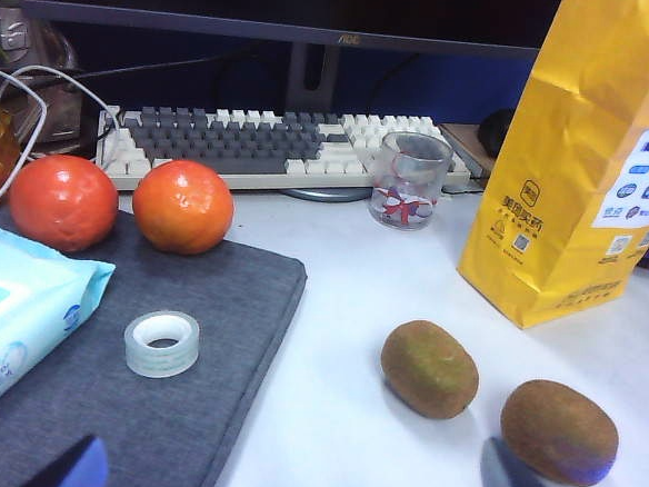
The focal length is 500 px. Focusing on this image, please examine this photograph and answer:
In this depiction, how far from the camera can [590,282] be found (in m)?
0.442

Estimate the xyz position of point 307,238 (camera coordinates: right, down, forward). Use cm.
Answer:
(-1.8, -0.5, 52.1)

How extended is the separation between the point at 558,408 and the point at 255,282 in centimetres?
23.7

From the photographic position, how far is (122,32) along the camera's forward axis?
0.597 m

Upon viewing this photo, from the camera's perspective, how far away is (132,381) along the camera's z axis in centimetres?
31.7

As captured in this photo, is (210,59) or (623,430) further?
(210,59)

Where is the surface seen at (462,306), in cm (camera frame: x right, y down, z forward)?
(12.9, 5.8, 46.6)

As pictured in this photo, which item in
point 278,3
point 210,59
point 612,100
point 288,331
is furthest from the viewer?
point 210,59

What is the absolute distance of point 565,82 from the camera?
0.375m

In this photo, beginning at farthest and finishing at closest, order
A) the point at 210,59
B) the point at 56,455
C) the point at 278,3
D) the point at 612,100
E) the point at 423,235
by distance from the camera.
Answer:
the point at 210,59 → the point at 423,235 → the point at 278,3 → the point at 612,100 → the point at 56,455

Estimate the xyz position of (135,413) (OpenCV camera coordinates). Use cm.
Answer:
(-11.0, 9.9, 30.0)

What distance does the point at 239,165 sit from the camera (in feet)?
1.822

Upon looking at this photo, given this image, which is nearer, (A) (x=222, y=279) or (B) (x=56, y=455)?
(B) (x=56, y=455)

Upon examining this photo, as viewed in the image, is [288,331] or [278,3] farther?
[278,3]

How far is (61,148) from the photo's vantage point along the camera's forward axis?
505 mm

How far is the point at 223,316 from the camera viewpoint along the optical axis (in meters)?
0.376

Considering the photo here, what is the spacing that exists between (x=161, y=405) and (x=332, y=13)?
0.412 metres

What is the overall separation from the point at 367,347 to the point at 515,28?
43.2cm

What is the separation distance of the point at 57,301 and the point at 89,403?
0.065 metres

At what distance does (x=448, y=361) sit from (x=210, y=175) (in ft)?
0.774

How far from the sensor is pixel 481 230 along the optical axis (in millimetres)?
473

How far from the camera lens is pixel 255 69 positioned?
2.193 ft

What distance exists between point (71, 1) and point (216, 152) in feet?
0.618
